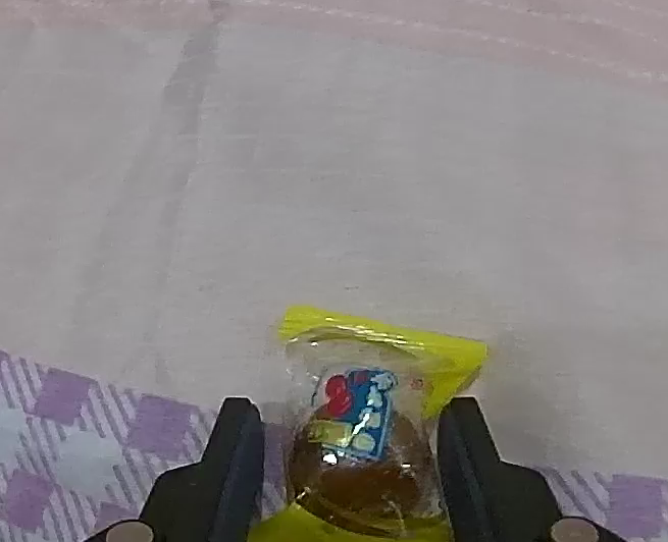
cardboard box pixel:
Cardboard box not visible.
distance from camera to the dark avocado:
Not in the image.
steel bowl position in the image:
Not in frame.
